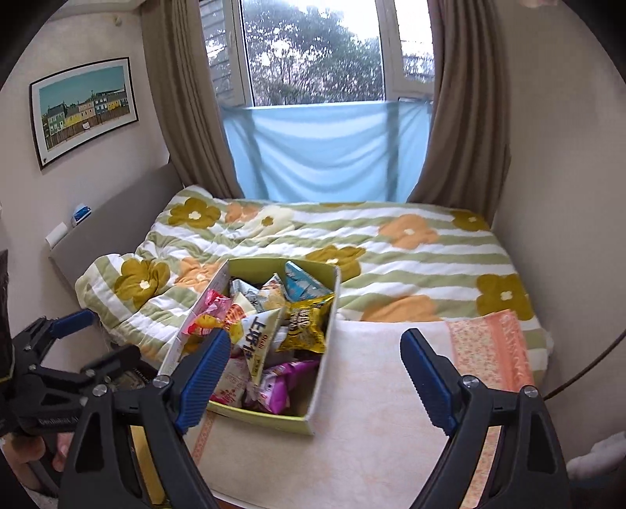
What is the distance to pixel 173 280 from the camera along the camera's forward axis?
90.3cm

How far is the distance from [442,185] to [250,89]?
1406 mm

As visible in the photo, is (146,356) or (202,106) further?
(202,106)

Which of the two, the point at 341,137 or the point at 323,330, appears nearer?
the point at 323,330

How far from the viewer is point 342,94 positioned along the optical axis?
1249 mm

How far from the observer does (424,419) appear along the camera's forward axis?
306 mm

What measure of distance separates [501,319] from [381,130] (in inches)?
49.46

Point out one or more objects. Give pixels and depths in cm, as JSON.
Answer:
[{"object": "box", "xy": [266, 419], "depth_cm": 26.3}, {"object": "orange patterned cloth", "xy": [493, 352], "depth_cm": 36.8}]

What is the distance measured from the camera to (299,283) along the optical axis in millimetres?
439

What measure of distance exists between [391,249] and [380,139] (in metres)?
0.780

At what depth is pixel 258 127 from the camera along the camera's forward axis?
1.357 metres

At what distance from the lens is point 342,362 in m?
0.417

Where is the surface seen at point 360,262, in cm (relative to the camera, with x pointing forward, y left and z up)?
(89.8, -17.3, 1.6)

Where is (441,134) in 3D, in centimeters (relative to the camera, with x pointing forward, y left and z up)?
(99.1, -66.3, 69.1)

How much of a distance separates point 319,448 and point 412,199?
1.307 meters

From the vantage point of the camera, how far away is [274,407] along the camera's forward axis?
0.871 ft

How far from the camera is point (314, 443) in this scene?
30.5 cm

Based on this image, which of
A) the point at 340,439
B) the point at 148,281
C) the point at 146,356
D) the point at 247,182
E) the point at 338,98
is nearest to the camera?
the point at 340,439
